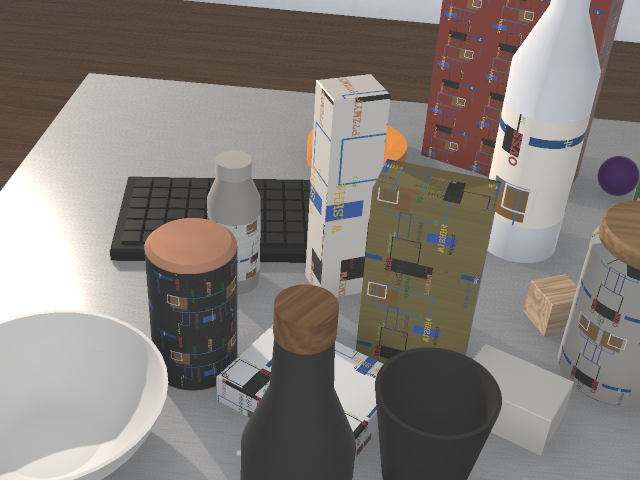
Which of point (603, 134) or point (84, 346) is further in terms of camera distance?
point (603, 134)

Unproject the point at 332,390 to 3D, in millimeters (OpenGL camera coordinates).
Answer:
(6, -73, -420)

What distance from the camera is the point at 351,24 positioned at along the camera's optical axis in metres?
3.53

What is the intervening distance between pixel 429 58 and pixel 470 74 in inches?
96.51

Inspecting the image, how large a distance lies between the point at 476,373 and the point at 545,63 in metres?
0.28

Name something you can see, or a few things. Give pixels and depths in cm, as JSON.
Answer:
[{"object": "cup", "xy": [433, 407], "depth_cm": 61.4}, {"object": "box", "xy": [526, 399], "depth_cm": 62.5}]

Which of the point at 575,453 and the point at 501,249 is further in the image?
the point at 501,249

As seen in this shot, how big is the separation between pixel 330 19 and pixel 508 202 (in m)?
2.90

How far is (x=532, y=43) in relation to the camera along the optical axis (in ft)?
2.39

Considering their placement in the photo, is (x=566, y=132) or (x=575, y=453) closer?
(x=575, y=453)

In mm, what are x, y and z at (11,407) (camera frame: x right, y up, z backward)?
(-226, -123, -633)

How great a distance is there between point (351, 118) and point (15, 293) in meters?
0.33

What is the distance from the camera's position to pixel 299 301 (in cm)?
39.7

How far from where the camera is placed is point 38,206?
86.0 centimetres

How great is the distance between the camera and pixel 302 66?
3164 mm

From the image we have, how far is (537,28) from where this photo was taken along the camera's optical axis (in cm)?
72.7

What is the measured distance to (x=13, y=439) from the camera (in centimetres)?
61.2

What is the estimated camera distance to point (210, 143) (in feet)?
3.22
